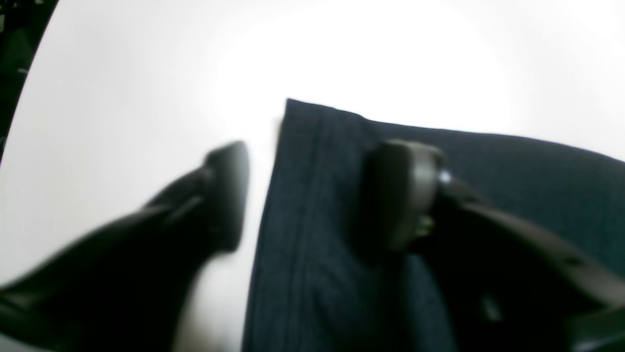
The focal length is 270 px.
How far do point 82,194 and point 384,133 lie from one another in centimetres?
14.3

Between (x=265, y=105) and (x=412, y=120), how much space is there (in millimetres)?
69

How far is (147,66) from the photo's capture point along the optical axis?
0.130 metres

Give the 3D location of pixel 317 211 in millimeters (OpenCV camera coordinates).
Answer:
(0, 14, 114)

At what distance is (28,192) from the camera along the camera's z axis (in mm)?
125

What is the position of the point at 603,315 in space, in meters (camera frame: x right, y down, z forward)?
(0.047, 0.022, 0.042)

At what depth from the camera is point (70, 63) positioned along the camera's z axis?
0.434ft

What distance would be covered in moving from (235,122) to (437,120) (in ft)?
0.309

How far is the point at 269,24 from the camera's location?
13.1 centimetres

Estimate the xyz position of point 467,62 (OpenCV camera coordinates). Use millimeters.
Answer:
(71, -55, 125)

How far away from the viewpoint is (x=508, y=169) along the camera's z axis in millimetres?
118

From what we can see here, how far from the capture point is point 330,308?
0.362ft

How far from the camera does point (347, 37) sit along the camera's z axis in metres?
0.129

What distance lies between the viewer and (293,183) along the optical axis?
4.60 inches

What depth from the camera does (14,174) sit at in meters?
0.126

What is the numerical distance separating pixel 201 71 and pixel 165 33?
0.029 metres

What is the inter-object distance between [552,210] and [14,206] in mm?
249
